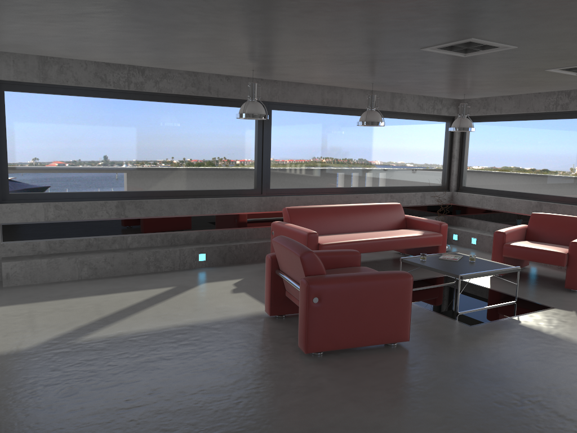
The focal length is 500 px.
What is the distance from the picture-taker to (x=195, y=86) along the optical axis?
7.16 metres

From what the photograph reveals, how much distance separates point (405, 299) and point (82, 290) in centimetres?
382

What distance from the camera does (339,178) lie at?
8804 mm

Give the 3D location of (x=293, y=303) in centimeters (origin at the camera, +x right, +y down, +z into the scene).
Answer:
(5, 90, 517)

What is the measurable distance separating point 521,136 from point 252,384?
7292mm

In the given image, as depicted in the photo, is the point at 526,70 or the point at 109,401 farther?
the point at 526,70

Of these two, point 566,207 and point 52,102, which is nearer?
point 52,102

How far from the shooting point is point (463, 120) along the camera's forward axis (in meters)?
7.62

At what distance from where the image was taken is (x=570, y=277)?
6.45 metres

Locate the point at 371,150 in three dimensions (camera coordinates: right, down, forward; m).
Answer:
(1.51, -1.19, 9.08)

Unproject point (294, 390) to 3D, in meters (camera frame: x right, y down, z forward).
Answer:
(0.05, 1.27, 3.63)

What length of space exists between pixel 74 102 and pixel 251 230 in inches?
122

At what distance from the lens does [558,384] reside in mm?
3851

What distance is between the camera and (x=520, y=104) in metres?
8.65

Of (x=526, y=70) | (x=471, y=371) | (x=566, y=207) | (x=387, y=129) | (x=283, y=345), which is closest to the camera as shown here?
(x=471, y=371)

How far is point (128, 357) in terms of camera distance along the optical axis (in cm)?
412

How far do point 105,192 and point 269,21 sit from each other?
414 centimetres

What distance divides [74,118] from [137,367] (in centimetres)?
395

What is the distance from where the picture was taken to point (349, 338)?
14.1ft

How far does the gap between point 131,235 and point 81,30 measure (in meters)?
3.48

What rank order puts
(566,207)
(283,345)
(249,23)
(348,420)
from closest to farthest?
(348,420), (249,23), (283,345), (566,207)

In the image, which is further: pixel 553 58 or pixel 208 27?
pixel 553 58

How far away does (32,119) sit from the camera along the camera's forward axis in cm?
632
